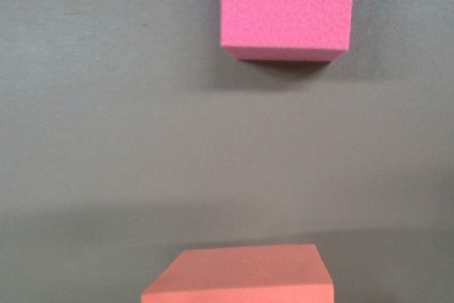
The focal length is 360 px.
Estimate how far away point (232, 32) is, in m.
0.16
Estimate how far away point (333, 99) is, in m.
0.22
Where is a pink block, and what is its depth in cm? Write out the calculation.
Position in the image: (287, 13)
Edges: (222, 12), (351, 14)
Span in pixels = √((351 - 222)² + (14 - 12)²) = 129 px
True span ≈ 5.7 cm
Depth = focal length × true span / span in pixels = 360 × 5.7 / 129 = 15.9 cm
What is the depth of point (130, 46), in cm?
22.0
